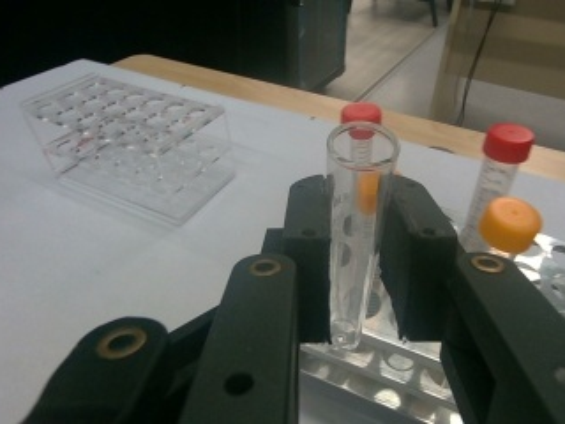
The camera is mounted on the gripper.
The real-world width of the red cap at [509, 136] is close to 19 mm.
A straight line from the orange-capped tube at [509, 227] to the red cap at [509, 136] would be 55 mm long.
